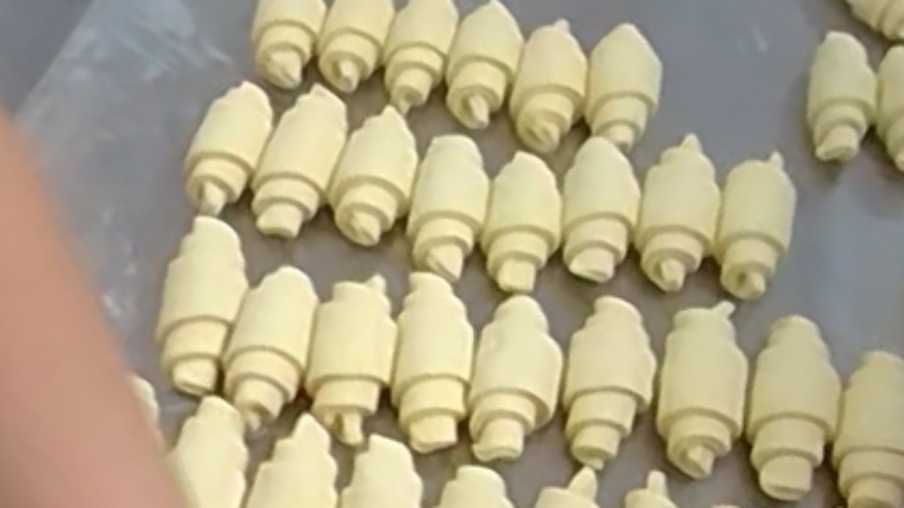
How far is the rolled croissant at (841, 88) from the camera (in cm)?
64.5
